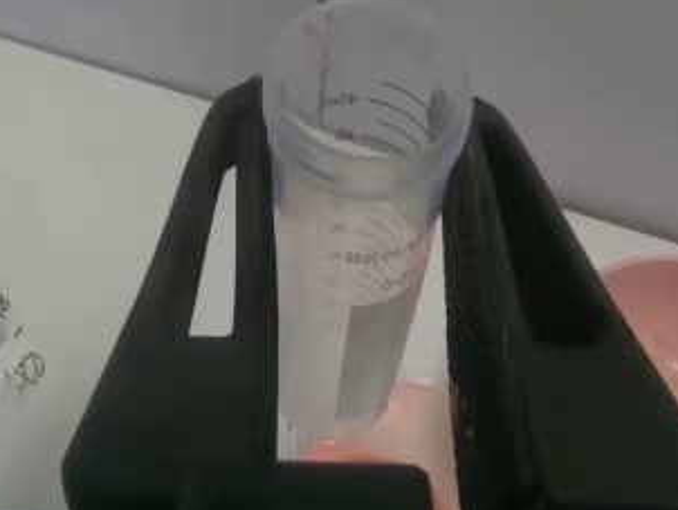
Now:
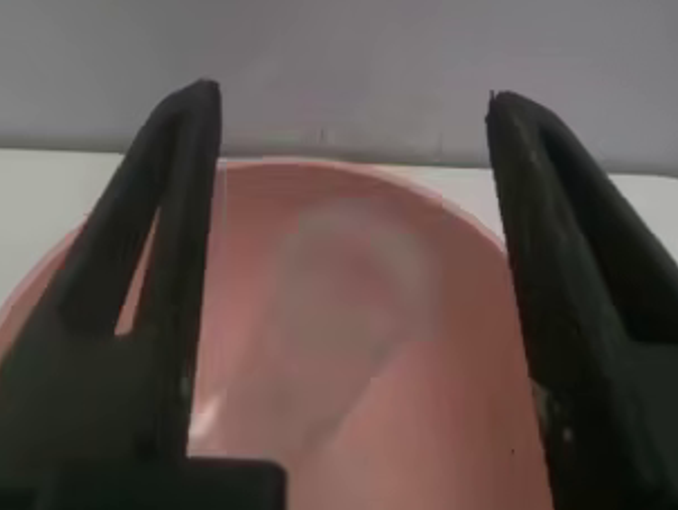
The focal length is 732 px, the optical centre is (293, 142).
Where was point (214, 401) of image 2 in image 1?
hidden
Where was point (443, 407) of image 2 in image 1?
out of view
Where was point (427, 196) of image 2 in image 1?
out of view
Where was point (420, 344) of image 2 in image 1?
out of view
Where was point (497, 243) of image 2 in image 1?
out of view
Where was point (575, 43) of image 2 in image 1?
out of view
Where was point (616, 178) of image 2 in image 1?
out of view
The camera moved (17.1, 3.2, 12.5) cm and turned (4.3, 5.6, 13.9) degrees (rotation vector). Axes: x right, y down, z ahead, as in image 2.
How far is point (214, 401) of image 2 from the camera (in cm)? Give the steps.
In image 1: hidden, so can't triangulate
Estimated depth ≈ 23.2 cm
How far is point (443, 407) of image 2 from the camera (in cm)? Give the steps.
In image 1: out of view, so can't triangulate
Estimated depth ≈ 21.6 cm
